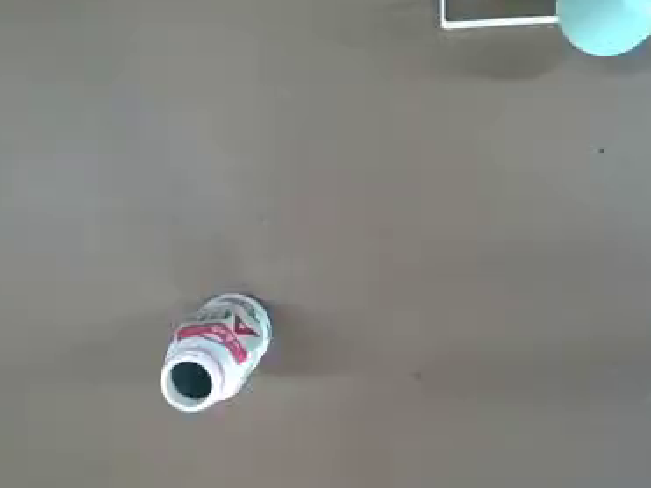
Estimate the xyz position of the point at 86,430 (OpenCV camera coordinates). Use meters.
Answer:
(-0.225, 0.176, 0.622)

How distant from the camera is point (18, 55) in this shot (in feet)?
1.98

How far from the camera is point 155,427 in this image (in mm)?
620

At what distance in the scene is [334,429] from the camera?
24.31 inches

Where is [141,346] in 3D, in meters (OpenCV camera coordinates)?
(-0.169, 0.094, 0.616)

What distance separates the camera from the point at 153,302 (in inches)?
24.17

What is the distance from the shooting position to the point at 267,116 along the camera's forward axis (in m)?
0.60

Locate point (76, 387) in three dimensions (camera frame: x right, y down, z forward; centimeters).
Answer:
(-23.3, 13.3, 61.9)

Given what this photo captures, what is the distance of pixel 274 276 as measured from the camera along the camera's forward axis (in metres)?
0.61

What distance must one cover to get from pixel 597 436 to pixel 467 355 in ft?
0.47

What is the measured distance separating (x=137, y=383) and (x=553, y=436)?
387mm

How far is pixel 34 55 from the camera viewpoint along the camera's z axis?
60.4 cm

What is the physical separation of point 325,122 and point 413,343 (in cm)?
21.0

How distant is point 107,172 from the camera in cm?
60.8

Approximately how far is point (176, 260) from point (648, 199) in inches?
16.44

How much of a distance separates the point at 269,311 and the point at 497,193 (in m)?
0.23

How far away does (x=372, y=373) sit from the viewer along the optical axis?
614mm

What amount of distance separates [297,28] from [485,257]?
0.25m
